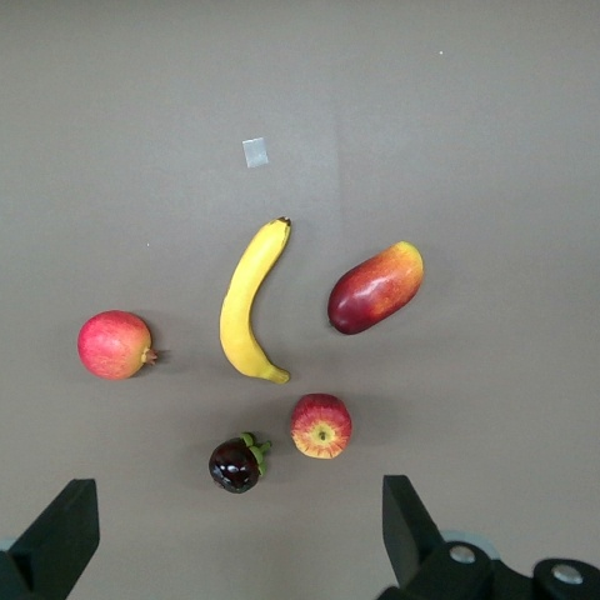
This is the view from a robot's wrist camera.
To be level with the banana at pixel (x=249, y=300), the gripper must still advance thirty-eight centimetres.
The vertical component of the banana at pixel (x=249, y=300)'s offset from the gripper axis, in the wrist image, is three centimetres up.
